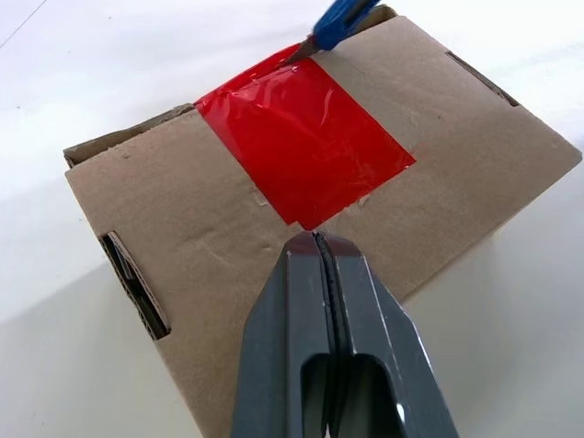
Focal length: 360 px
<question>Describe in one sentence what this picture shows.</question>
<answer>A dark gripper points toward a brown cardboard box with a shiny red patch on it, while a blue-handled blade touches the red patch's far edge, all on a pale surface.</answer>
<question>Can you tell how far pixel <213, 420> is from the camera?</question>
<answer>0.082 metres</answer>
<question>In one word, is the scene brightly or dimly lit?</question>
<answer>Brightly</answer>
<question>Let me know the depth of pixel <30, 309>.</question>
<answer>0.143 metres</answer>
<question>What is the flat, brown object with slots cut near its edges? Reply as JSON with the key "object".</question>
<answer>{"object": "cardboard box"}</answer>
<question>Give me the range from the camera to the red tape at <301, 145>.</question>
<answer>0.123 metres</answer>
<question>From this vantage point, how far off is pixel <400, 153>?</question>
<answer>0.123 metres</answer>
